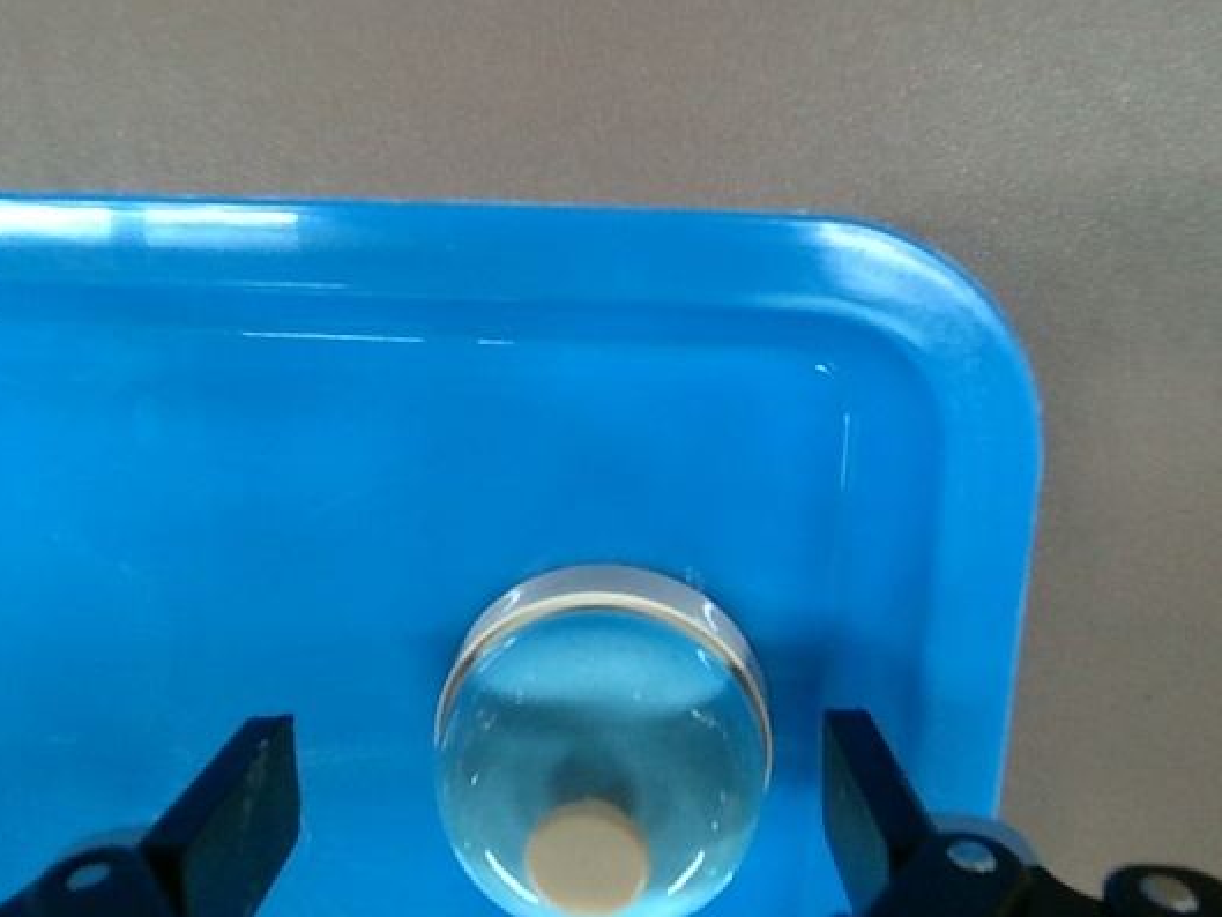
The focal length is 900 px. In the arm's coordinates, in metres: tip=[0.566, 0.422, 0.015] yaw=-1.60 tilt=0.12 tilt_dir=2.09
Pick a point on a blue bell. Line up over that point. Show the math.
Blue bell: at (606, 747)
Where the gripper would land: (558, 728)
Gap right in the image ≈ 0.011 m
Gap up in the image ≈ 0.008 m (as if seen from straight overhead; perspective puts the point's pixel below the landing spot)
Image right, in the arm's axes = (cos(yaw), sin(yaw)) = (cos(-1.60), sin(-1.60)) = (-0.029, -1.000)
Image up, in the arm's axes = (-sin(yaw), cos(yaw)) = (1.000, -0.029)
Move = gap right × image right + gap up × image up = 0.011 × (-0.029, -1.000) + 0.008 × (1.000, -0.029) = (0.008, -0.011) m
Target = tip + move = (0.566, 0.422) + (0.008, -0.011) = (0.574, 0.411) m
Length of the move = √(0.008² + (-0.011)²) = 0.014 m
Lined up to begin with (within 0.02 m)? 0.014 < 0.02, so yes
